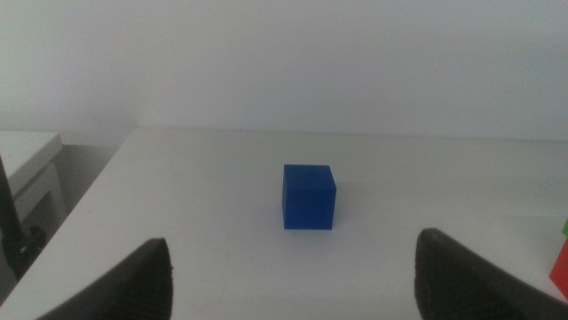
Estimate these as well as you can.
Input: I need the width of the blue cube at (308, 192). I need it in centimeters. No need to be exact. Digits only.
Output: 5
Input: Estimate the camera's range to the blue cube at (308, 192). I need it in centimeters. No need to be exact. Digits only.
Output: 39
